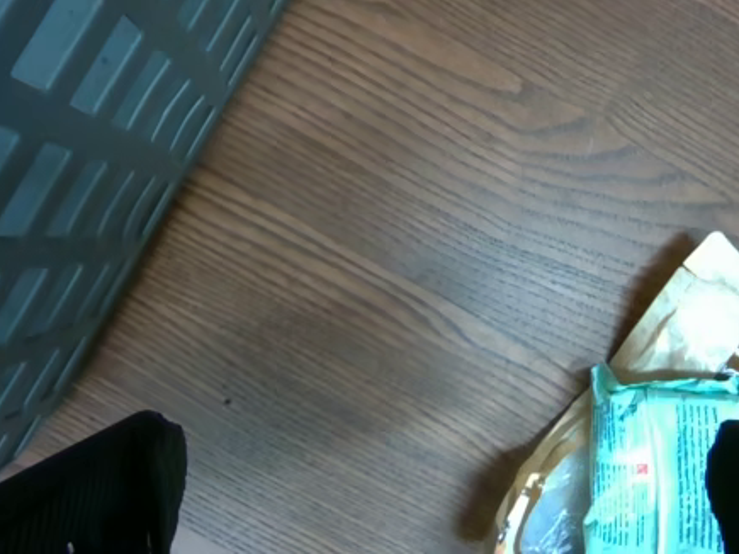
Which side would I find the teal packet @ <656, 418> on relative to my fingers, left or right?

Confirmed: right.

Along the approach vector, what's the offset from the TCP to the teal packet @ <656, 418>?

120 mm ahead.

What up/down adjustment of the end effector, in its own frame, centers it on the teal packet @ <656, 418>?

You'd move 107 mm down.

